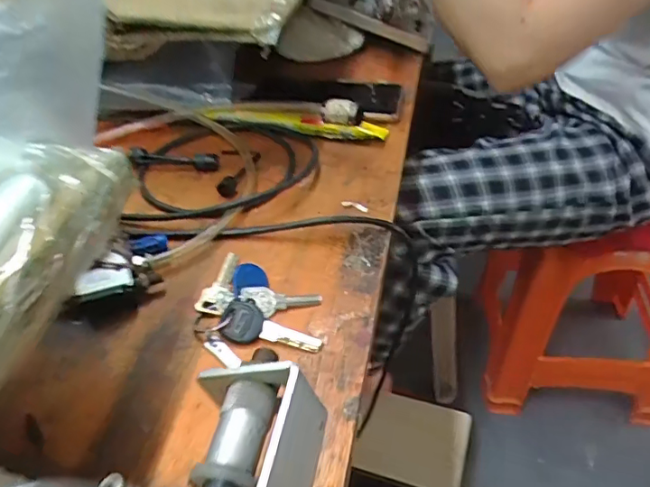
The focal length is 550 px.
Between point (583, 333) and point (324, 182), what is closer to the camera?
point (324, 182)

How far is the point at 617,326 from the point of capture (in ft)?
4.182

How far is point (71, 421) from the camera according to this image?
12.70 inches

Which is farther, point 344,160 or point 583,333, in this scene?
point 583,333

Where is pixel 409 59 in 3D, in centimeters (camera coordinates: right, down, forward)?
(10.9, -23.7, 71.2)

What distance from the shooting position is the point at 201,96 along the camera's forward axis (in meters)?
0.577

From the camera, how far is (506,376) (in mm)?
1085

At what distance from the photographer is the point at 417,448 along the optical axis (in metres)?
0.877

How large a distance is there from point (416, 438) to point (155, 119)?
626mm

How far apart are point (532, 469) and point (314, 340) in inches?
35.23

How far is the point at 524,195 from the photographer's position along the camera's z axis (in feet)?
2.118

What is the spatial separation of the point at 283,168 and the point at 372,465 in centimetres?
55.2

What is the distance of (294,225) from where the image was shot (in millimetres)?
438

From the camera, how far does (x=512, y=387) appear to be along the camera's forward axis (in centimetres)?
109.5

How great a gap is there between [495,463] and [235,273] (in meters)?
0.873

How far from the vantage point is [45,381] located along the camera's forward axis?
34.4 centimetres

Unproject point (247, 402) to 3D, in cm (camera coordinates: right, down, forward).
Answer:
(-3.5, 7.1, 24.8)

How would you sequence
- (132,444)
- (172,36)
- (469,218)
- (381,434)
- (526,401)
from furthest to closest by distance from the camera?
1. (526,401)
2. (381,434)
3. (469,218)
4. (172,36)
5. (132,444)

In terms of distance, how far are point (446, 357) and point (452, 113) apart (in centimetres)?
47.3

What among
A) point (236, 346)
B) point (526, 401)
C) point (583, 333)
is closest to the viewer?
point (236, 346)

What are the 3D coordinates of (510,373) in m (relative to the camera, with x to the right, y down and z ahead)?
(0.362, 0.254, 1.081)

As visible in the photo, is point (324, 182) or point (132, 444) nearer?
point (132, 444)

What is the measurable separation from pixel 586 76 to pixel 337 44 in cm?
34.0
